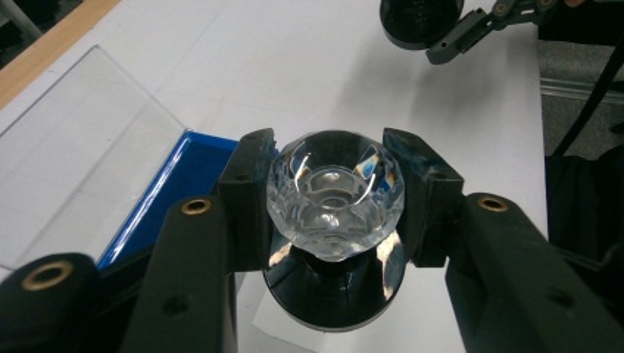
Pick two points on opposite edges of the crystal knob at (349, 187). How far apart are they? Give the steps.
Physical size ≈ 4.0 cm
Edges: (273, 219), (398, 167)
Apparent size = sqrt((398 - 273)^2 + (219 - 167)^2) = 135 px
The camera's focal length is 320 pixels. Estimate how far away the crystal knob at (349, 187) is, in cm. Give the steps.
Depth = focal length * physical size / apparent size = 320 * 4.0 / 135 = 9.5 cm
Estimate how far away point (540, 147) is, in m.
0.24
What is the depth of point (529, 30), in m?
0.31
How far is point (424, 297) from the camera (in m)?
0.19
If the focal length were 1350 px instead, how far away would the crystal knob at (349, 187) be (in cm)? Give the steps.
Depth = focal length * physical size / apparent size = 1350 * 4.0 / 135 = 40.0 cm
